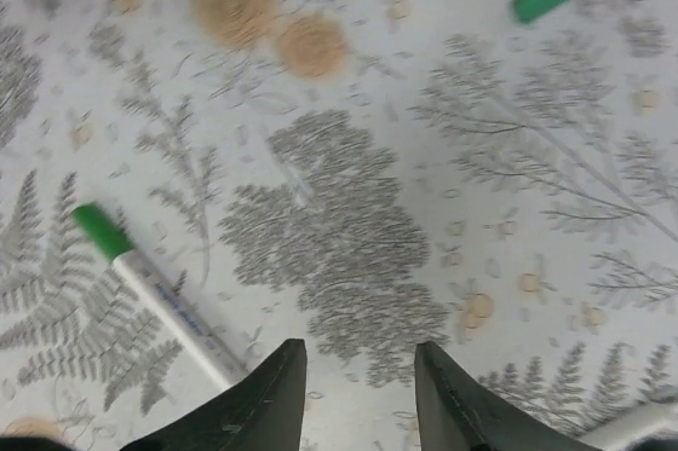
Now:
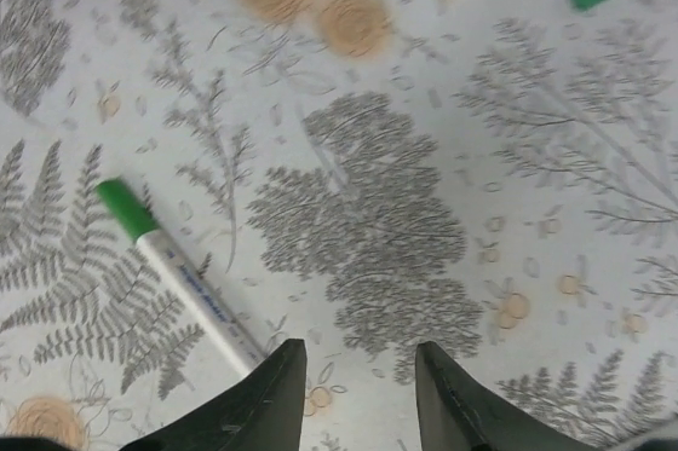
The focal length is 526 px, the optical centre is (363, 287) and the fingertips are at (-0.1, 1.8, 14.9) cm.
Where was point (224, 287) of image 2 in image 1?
[200, 302]
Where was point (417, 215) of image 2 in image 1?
[381, 224]
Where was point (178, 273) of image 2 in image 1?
[154, 291]
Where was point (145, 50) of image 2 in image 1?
[114, 79]
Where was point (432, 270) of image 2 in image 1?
[399, 275]
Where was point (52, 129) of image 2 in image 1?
[28, 159]
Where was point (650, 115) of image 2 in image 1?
[595, 118]
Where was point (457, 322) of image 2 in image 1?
[424, 324]
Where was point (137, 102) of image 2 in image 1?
[108, 129]
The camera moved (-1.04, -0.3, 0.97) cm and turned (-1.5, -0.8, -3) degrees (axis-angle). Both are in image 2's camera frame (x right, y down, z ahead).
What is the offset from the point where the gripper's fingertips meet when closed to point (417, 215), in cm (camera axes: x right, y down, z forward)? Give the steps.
Match in image 1: (381, 224)
Lens distortion: small
Corrected for the turn = (381, 224) rotated by (1.5, 0.8, 3) degrees = (392, 211)
Parallax in x = 392 - 417 = -25 px
Pixels from centre = 392 - 363 = 29 px
Depth = (focal length * move right - pixels from centre * move ahead) / parallax = (526 * (-1.04) - 29 * 0.97) / (-25) = (-547.04 - 28.13) / (-25) = -575.17 / (-25) = 23.0 cm
Right of the camera = (x - centre x) * depth / focal length = (417 - 363) * 23.0 / 526 = 2.4 cm
Down from the camera = (y - centre y) * depth / focal length = (215 - 287) * 23.0 / 526 = -3.1 cm
From the fingertips = (right, down, depth) - fingertips = (2.4, -3.1, 23.0) - (-0.1, 1.8, 14.9) = (2.5, -4.9, 8.1) cm
Would closing now pinch that exact spot? no
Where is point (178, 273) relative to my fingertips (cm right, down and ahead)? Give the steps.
Match in image 1: (154, 291)
Lens distortion: small
Corrected for the turn = (154, 291) rotated by (1.5, 0.8, 3) degrees = (163, 267)
Parallax in x = 163 - 178 = -15 px
Pixels from centre = 163 - 363 = -200 px
Depth = (focal length * move right - pixels from centre * move ahead) / parallax = (526 * (-1.04) - (-200) * 0.97) / (-15) = (-547.04 - (-194)) / (-15) = -353.04 / (-15) = 23.5 cm
Right of the camera = (x - centre x) * depth / focal length = (178 - 363) * 23.5 / 526 = -8.3 cm
Down from the camera = (y - centre y) * depth / focal length = (273 - 287) * 23.5 / 526 = -0.6 cm
From the fingertips = (right, down, depth) - fingertips = (-8.3, -0.6, 23.5) - (-0.1, 1.8, 14.9) = (-8.2, -2.4, 8.6) cm
Would closing now pinch that exact spot? no
